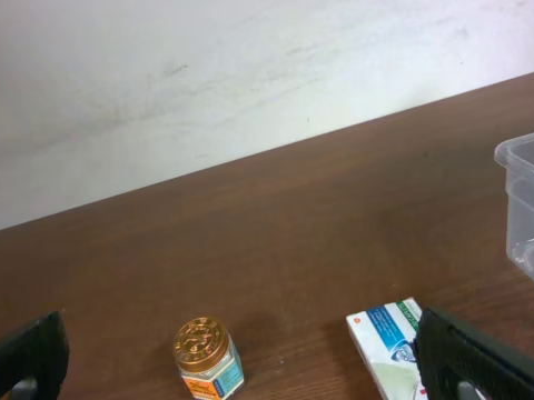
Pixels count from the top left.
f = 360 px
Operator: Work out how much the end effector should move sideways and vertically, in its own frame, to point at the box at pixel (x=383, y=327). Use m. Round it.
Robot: 0.10 right and 0.11 down
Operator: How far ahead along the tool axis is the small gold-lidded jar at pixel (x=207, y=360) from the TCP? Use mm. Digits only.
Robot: 94
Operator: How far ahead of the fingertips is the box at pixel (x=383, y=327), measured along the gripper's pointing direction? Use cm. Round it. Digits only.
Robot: 11
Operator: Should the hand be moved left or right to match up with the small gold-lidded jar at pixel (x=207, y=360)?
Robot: left
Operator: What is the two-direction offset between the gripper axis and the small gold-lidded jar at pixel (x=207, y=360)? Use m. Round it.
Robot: 0.02 left and 0.12 down
